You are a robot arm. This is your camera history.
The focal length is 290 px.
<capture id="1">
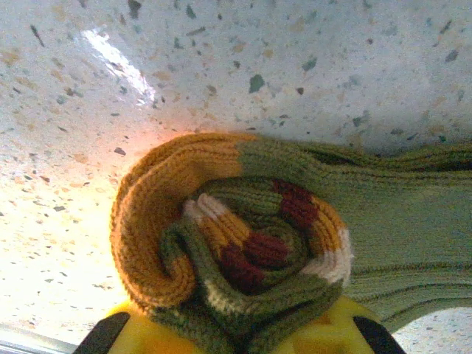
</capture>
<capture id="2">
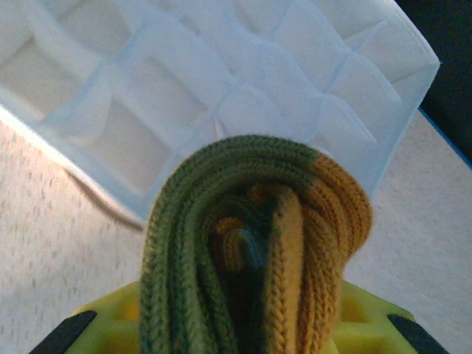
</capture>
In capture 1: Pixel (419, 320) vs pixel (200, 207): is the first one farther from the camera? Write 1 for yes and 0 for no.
1
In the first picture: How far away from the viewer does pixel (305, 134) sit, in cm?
7.2
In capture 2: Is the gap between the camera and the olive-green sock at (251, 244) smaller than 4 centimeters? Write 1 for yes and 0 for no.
0
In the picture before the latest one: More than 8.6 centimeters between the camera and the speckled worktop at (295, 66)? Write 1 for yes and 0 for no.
0
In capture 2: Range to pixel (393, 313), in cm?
6.3
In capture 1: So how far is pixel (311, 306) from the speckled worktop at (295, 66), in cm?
5.3
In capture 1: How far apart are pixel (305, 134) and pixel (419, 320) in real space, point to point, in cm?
14.2
